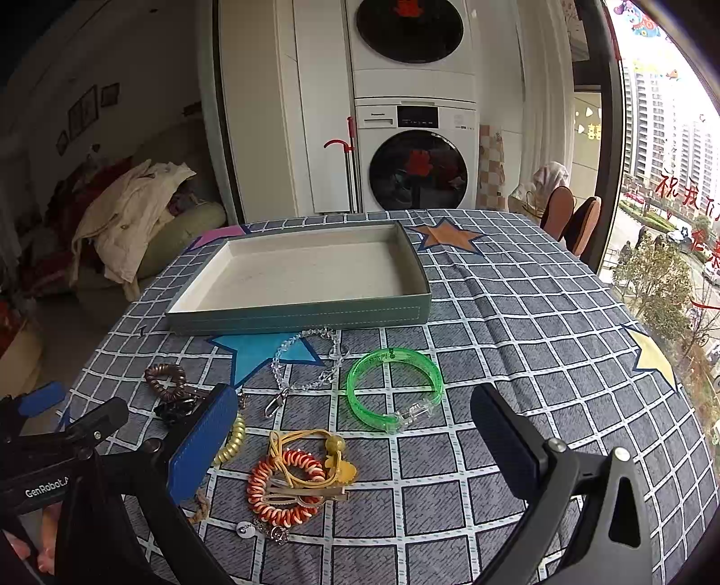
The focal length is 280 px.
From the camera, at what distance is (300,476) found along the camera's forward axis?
154mm

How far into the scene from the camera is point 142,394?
212mm

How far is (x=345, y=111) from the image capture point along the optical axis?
1.092 m

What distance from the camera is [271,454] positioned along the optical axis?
0.162 meters

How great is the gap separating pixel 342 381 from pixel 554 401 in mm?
183

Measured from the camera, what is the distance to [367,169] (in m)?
1.228

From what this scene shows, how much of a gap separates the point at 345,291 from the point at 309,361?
0.357 feet

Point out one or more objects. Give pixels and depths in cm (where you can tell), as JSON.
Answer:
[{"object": "clear bead chain", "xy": [306, 360]}, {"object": "empty grey-green tray", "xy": [297, 311], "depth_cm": 25.7}, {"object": "green bangle", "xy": [394, 387]}, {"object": "yellow cord", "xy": [292, 479]}]

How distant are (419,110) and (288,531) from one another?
4.681ft

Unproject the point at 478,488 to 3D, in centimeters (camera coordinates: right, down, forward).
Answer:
(8.1, 11.6, 13.6)

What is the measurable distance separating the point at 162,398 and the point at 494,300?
362 millimetres

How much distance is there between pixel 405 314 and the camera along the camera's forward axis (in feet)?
0.859

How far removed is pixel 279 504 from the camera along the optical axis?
133 millimetres

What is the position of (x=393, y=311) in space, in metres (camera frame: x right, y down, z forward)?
(0.038, 0.004, 0.260)

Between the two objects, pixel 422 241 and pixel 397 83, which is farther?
pixel 397 83

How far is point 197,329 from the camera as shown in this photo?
272 millimetres

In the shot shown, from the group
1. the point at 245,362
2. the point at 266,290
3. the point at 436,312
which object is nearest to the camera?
the point at 245,362

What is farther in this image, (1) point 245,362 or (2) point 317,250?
(2) point 317,250
